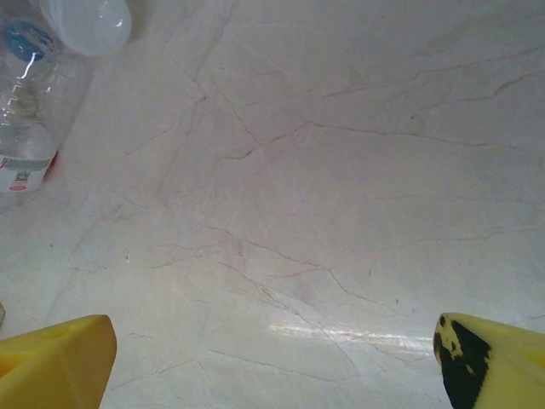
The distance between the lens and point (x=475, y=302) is 0.158 meters.
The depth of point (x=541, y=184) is 0.141 meters.
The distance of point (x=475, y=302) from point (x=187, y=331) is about 0.202 meters.
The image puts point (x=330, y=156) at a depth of 0.190 meters.
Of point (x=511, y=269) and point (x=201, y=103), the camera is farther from point (x=201, y=103).
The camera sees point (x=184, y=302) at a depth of 0.264 meters.
